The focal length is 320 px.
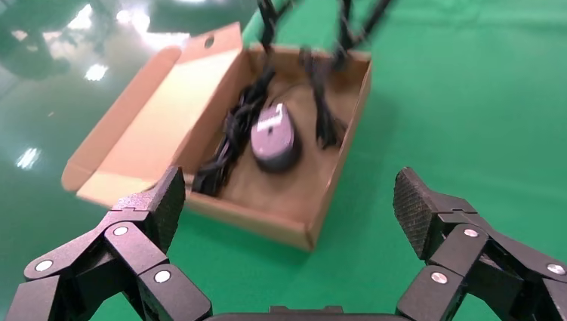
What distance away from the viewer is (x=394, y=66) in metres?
0.420

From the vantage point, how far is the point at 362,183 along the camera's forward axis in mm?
353

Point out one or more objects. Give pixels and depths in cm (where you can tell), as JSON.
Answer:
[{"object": "black mouse", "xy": [274, 134], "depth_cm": 36.8}, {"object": "coiled power cord", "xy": [231, 141]}]

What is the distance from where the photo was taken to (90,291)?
97mm

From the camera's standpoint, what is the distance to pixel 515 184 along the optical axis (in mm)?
321

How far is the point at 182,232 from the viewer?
0.369 meters

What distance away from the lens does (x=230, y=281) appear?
0.332m

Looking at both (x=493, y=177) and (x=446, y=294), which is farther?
(x=493, y=177)

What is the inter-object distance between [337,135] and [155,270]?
12.10 inches

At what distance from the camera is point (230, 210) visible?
31.9cm

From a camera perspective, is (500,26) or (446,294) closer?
(446,294)

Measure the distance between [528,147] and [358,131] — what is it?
0.158 metres

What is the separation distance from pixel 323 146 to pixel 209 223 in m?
0.159

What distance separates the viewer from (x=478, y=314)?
280 millimetres

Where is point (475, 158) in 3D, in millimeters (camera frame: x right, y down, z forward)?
(191, -3, 341)

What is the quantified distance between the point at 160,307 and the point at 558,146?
0.386 m

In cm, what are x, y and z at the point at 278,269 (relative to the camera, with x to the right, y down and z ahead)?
(-0.5, 11.0, 32.8)

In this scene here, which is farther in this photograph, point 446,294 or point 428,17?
point 428,17
